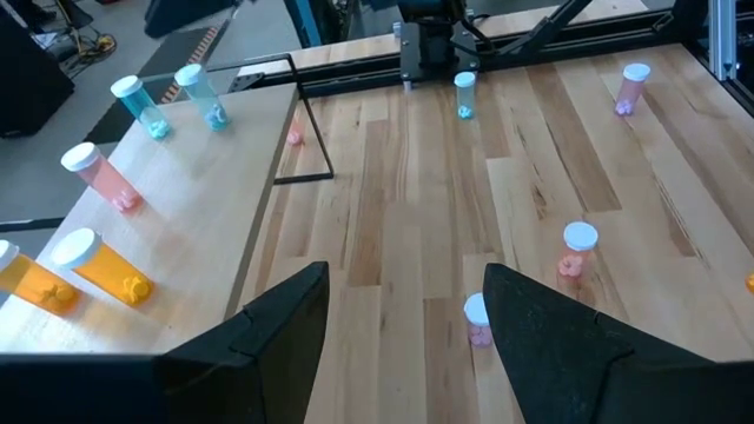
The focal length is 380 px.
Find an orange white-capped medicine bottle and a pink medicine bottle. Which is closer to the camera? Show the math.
Orange white-capped medicine bottle: pixel (83, 253), depth ≈ 22.6 cm
Pink medicine bottle: pixel (637, 70), depth ≈ 45.4 cm
Compare the depths: 22.6 < 45.4
Answer: orange white-capped medicine bottle
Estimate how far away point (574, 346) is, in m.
0.067
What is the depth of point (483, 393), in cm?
32.4
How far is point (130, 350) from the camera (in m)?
0.245
